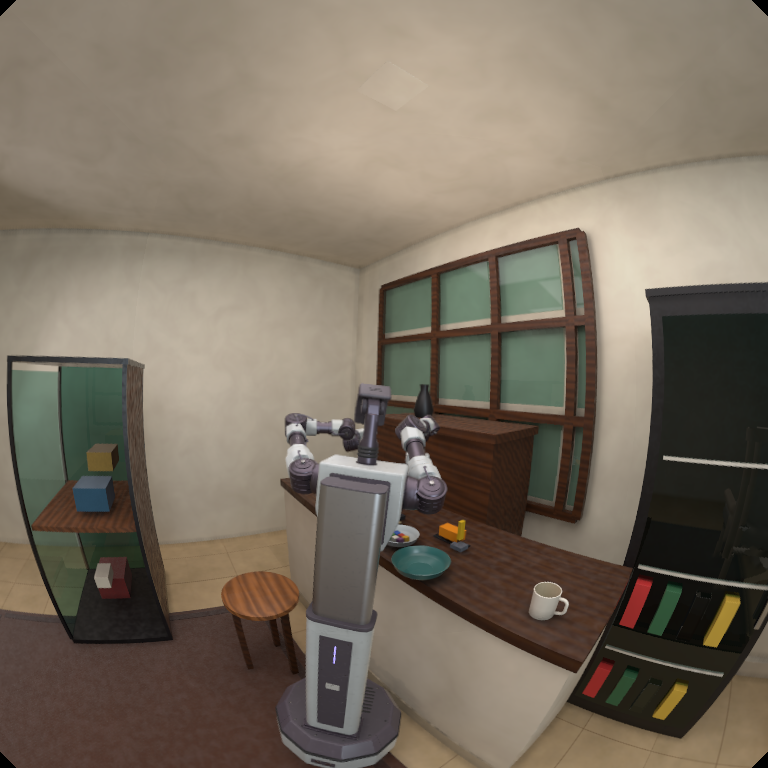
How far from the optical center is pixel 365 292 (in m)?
3.572

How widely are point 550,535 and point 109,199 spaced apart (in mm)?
4044

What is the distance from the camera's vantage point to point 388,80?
977 millimetres

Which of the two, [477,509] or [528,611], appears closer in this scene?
[528,611]

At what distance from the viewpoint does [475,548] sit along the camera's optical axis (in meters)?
1.209

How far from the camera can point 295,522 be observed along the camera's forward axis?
1.949 metres

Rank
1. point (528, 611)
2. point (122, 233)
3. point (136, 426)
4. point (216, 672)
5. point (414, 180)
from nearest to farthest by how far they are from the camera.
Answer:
point (528, 611)
point (216, 672)
point (136, 426)
point (414, 180)
point (122, 233)

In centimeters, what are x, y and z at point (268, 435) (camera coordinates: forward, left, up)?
(307.4, 116.8, -52.1)

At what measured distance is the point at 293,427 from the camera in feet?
4.098

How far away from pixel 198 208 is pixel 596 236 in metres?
2.890

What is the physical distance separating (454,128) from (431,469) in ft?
5.461

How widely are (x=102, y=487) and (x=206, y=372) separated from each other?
160.7 centimetres

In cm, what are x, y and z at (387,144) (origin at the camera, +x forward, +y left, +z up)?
(146.9, -2.0, 136.0)

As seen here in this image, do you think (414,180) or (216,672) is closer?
(216,672)

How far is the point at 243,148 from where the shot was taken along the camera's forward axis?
4.598 ft

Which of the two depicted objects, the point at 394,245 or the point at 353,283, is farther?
the point at 353,283

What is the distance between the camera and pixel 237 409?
9.439ft

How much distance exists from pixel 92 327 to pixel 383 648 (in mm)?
3223

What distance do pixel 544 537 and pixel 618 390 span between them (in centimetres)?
107.6

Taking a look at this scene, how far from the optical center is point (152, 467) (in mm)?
2349

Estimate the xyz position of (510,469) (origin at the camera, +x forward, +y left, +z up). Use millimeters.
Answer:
(1689, -722, -488)

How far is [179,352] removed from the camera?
251.7 cm

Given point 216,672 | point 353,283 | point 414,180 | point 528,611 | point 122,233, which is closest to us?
point 528,611
